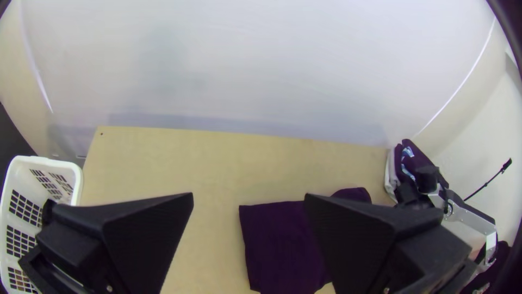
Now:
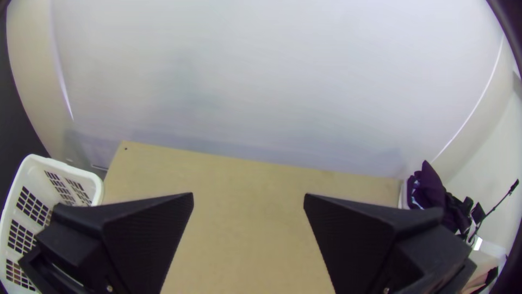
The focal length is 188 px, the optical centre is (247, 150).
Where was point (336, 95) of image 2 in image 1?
[313, 62]
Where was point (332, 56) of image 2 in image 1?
[306, 21]
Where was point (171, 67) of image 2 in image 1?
[139, 47]
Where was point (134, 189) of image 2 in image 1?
[111, 173]
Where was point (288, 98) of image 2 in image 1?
[261, 66]
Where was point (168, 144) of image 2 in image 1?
[145, 124]
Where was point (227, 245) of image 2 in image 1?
[204, 222]
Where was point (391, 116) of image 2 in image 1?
[374, 84]
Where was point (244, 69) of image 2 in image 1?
[213, 40]
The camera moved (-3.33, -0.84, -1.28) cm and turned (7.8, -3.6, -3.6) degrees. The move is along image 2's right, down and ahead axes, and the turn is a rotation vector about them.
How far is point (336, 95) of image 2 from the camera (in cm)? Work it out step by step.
Match in image 1: (313, 62)
Lens distortion: too large to triangulate
Estimated depth ≈ 48.0 cm
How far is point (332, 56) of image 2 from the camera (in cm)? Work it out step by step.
Match in image 1: (306, 21)
Lens distortion: too large to triangulate
Estimated depth ≈ 39.6 cm
